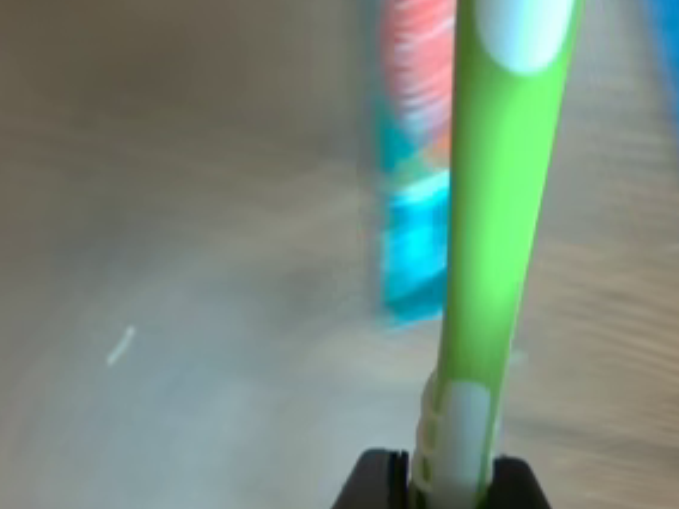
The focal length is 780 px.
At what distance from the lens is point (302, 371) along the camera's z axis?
0.279 m

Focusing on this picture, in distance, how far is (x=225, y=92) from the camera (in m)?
0.238

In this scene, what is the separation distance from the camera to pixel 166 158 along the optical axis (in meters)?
0.247

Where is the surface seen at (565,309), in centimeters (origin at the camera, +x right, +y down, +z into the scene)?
(8.1, 2.0, 27.1)

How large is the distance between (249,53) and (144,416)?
0.439 ft

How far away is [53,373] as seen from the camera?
0.910ft

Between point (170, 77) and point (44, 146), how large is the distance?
0.146 ft

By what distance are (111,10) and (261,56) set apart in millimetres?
44

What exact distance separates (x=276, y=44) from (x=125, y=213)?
0.072 meters

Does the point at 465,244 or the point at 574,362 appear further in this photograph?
the point at 574,362

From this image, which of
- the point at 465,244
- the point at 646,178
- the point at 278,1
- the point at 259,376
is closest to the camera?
the point at 465,244

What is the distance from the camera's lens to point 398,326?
27.2cm

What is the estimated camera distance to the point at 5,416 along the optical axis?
284mm

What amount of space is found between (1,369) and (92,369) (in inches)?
1.15

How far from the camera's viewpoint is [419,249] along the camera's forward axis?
246 millimetres

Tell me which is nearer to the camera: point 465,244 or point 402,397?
point 465,244

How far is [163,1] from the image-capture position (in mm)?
228

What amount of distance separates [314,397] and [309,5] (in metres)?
0.136

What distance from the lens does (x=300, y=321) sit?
0.271 m

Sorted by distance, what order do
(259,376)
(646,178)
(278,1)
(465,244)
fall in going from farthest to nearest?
(259,376) > (646,178) > (278,1) > (465,244)

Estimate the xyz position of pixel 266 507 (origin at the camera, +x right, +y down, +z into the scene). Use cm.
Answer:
(-2.6, 9.5, 30.3)

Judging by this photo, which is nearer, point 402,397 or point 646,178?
point 646,178

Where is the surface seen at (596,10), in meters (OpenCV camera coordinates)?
(0.079, -0.075, 0.228)
